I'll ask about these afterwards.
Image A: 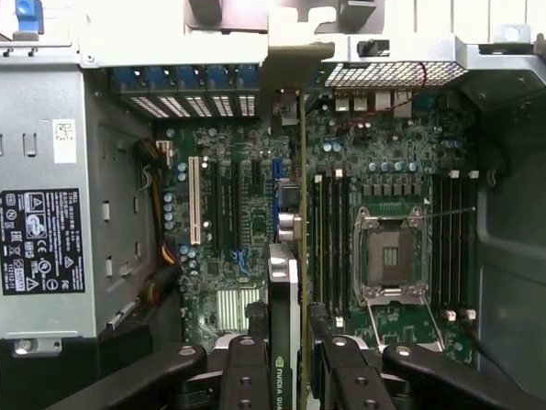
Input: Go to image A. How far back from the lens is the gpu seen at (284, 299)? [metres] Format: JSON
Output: {"result_m": 0.132}
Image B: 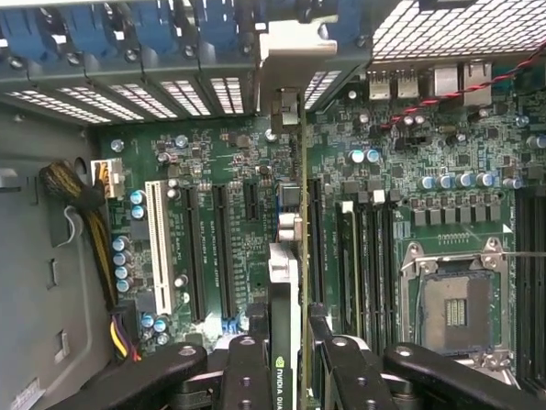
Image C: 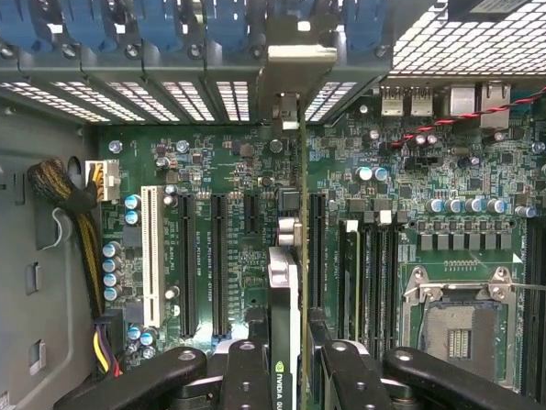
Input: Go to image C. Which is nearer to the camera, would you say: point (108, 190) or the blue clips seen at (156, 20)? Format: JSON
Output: {"result": "blue clips seen at (156, 20)"}
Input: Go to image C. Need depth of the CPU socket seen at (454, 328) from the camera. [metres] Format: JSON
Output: {"result_m": 0.238}
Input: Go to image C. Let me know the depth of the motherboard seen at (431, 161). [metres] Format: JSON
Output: {"result_m": 0.222}
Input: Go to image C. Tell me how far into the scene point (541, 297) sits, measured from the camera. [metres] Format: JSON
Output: {"result_m": 0.239}
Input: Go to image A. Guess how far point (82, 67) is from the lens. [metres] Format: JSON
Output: {"result_m": 0.207}
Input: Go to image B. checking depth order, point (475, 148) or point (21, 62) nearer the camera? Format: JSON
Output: {"result": "point (21, 62)"}
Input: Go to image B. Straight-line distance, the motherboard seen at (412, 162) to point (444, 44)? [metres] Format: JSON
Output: {"result_m": 0.081}
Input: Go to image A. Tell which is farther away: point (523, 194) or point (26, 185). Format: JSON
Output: {"result": "point (523, 194)"}
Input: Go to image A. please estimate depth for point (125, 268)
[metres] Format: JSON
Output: {"result_m": 0.274}
